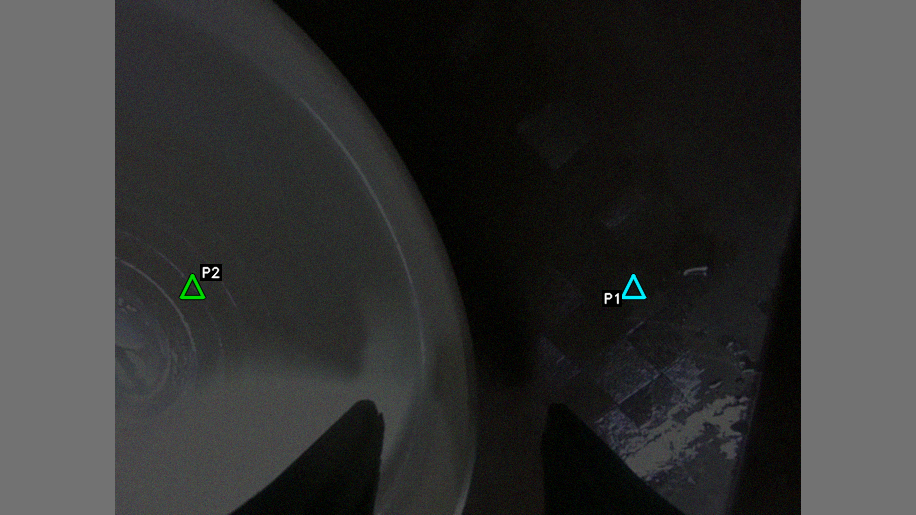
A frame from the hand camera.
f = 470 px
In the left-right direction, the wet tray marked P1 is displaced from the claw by 3.8 cm right.
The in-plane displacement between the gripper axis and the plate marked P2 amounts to 6.3 cm left and 1.9 cm up.
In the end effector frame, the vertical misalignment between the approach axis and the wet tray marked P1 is 2.3 cm up.
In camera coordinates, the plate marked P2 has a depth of 11.0 cm.
